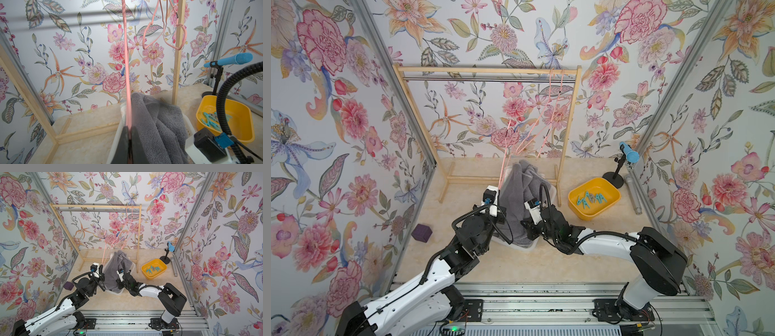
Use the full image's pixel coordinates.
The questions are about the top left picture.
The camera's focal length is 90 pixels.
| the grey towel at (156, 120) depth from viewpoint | 307 mm. |
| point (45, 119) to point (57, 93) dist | 197 mm. |
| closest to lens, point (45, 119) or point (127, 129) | Point (127, 129). |
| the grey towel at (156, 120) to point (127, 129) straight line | 251 mm. |
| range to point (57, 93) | 547 mm. |
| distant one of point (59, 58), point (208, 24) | Point (208, 24). |
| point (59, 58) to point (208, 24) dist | 924 mm. |
